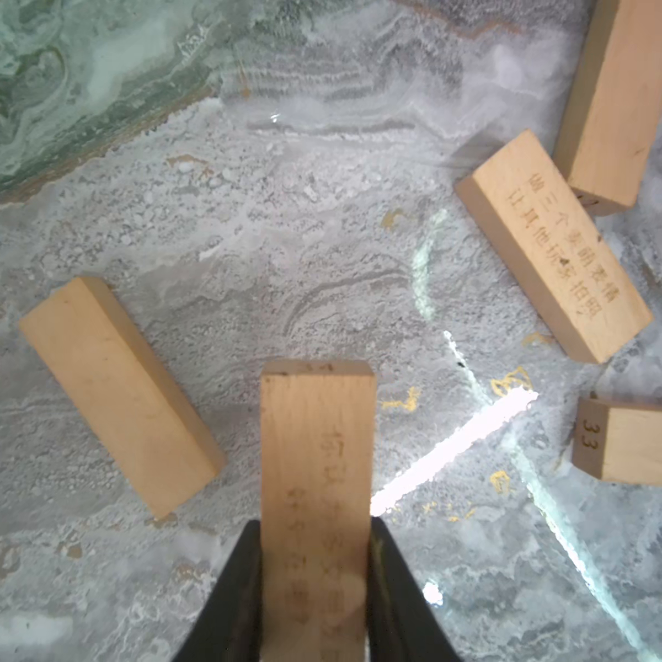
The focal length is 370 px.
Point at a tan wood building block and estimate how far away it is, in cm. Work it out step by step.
Position in the image: (82, 334)
Edges: (53, 293), (195, 492)
Apparent size = √((195 - 53)² + (492 - 293)²) = 244 px
Real size ≈ 7.4 cm
Depth = focal length × real size / apparent size = 370 × 7.4 / 244 = 11.2 cm
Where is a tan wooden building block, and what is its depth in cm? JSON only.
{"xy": [645, 444], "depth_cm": 12.8}
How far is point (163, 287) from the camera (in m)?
0.132
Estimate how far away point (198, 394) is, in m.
0.134
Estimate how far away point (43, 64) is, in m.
0.127
